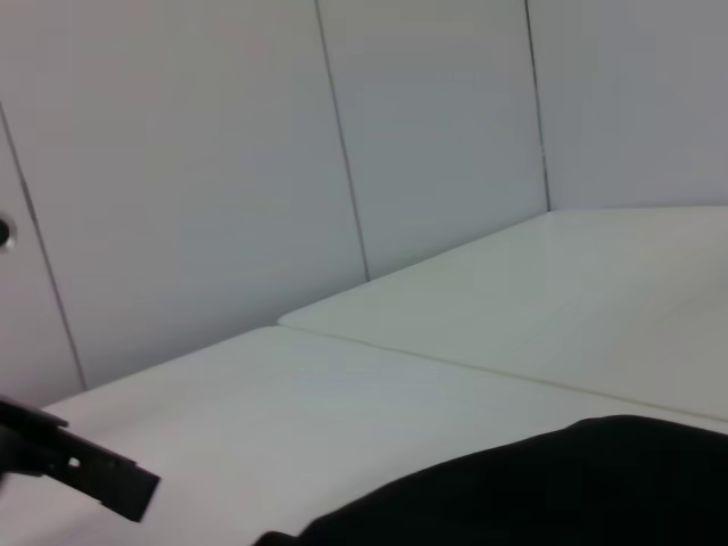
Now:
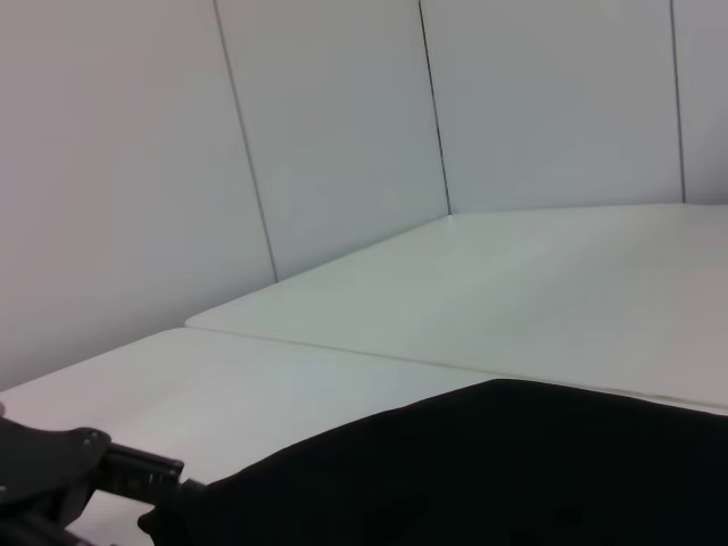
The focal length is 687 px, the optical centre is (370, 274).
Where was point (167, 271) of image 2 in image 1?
[260, 268]
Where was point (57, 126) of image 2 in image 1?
[157, 124]
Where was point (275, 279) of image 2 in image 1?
[367, 277]
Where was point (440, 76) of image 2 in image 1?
[543, 64]
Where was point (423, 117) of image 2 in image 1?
[523, 108]
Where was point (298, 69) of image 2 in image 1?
[394, 61]
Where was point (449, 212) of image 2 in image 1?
[549, 208]
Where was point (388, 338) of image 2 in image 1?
[487, 350]
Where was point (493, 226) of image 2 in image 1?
[597, 225]
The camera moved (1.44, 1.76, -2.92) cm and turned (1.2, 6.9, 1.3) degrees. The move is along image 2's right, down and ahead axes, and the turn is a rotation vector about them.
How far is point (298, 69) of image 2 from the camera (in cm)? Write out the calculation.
Match in image 1: (394, 61)
Lens distortion: small
Corrected for the turn = (394, 61) rotated by (-1.2, -6.9, -1.3) degrees = (307, 76)
Parallax in x = 307 - 298 = 9 px, too small to triangulate
Depth by eye ~ 96.9 cm
